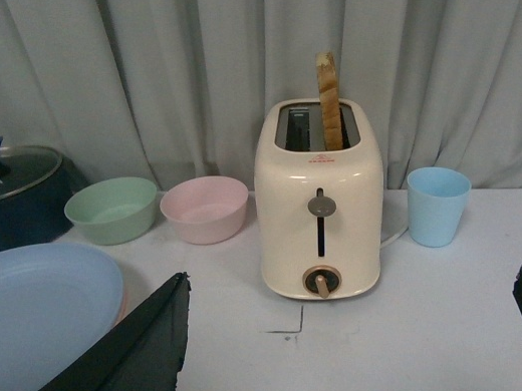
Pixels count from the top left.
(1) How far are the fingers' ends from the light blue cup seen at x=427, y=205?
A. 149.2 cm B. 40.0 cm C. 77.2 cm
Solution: B
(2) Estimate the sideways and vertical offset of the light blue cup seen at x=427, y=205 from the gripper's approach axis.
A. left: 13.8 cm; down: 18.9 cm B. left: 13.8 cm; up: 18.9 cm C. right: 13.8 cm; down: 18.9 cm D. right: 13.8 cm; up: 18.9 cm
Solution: C
